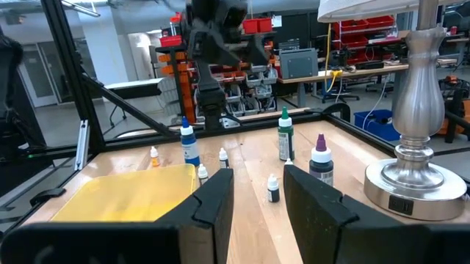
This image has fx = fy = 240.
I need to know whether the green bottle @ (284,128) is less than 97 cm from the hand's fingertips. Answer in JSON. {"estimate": true}
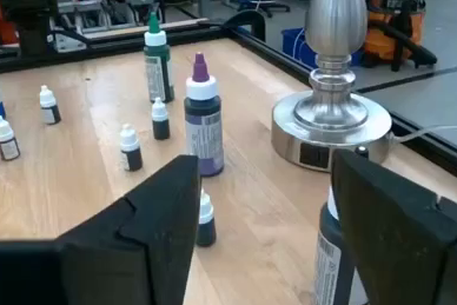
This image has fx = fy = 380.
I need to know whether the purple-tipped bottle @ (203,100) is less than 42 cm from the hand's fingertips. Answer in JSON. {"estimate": true}
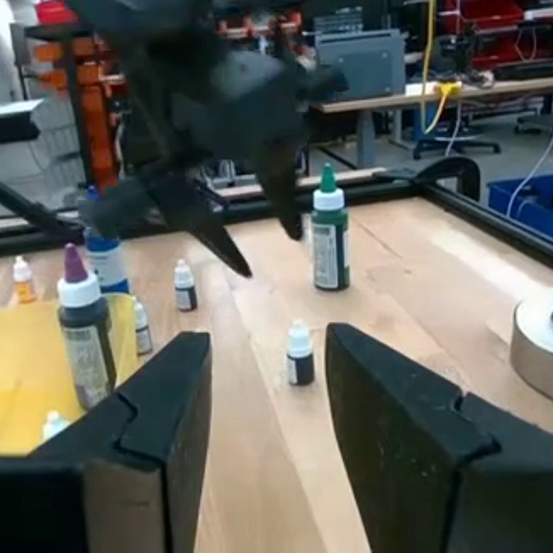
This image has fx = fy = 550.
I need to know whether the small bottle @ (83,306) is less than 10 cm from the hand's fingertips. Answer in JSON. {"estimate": false}
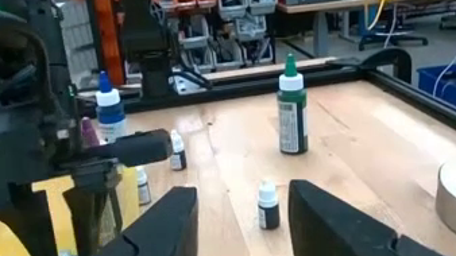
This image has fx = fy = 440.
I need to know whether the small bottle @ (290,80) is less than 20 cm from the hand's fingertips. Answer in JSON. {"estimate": false}
